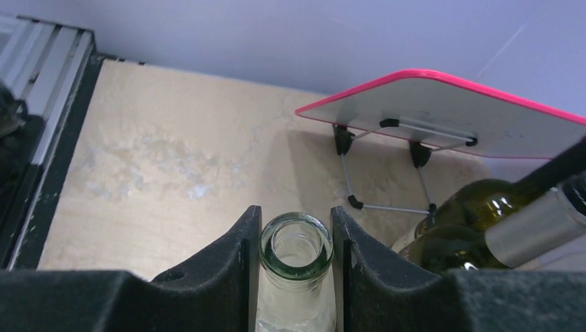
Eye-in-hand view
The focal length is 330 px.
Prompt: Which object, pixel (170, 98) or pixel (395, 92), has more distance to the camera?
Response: Pixel (170, 98) is more distant.

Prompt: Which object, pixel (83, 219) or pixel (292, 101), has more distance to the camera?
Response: Pixel (292, 101) is more distant.

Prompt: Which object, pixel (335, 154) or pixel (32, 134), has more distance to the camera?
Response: Pixel (335, 154) is more distant.

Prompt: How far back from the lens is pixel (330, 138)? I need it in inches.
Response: About 22.2in from the camera.

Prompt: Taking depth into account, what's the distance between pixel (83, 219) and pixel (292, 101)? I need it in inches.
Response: Just about 14.5in.

